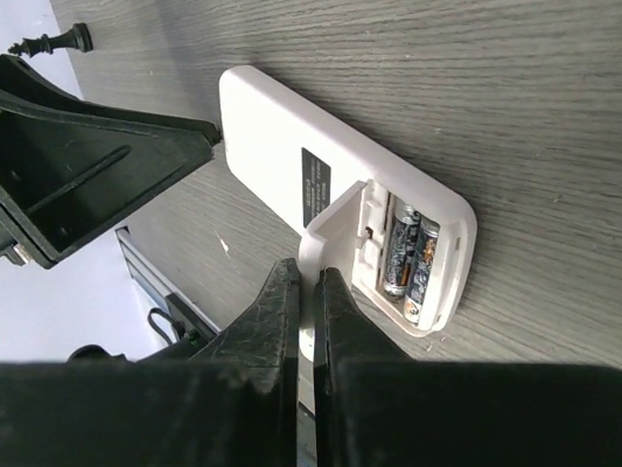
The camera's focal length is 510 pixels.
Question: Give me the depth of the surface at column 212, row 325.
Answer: I'd say 18.1 inches.

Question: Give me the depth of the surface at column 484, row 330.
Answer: I'd say 6.5 inches.

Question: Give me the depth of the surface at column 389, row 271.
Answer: I'd say 6.7 inches.

